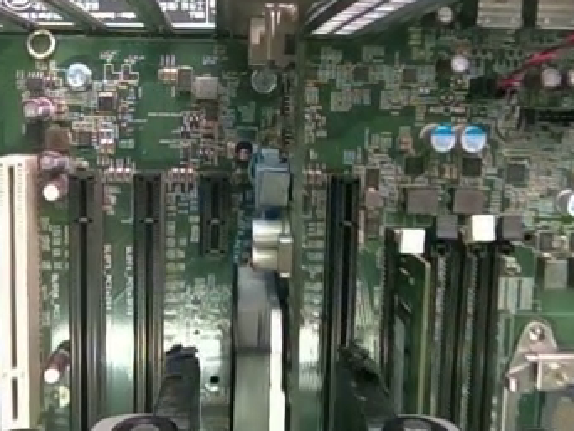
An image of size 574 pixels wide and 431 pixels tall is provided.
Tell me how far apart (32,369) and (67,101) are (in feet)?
0.280

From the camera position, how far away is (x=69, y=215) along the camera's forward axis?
8.03 inches

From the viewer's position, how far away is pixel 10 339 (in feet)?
0.660

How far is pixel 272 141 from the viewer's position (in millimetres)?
211

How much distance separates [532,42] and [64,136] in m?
0.152

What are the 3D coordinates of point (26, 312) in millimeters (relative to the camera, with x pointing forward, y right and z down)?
(198, -80, 30)

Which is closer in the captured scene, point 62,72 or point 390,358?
point 62,72

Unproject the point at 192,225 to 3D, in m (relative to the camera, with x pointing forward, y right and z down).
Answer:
(0.212, -0.031, 0.003)

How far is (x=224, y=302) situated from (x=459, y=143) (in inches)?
3.59

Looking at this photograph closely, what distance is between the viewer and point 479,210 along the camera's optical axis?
21.6cm

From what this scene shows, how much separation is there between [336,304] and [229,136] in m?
0.064

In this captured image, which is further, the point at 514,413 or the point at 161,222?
the point at 514,413

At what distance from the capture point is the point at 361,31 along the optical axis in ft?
0.616

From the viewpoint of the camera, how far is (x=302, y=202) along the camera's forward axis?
0.214 metres

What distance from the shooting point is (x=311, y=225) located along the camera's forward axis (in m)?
0.215

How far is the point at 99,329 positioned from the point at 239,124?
80mm

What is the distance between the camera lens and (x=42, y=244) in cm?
20.7

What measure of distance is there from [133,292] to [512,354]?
0.418 ft

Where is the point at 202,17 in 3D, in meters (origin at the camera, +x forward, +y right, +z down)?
(0.171, -0.023, -0.053)

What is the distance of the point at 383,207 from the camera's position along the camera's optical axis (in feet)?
0.715

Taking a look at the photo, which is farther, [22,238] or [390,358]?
[390,358]
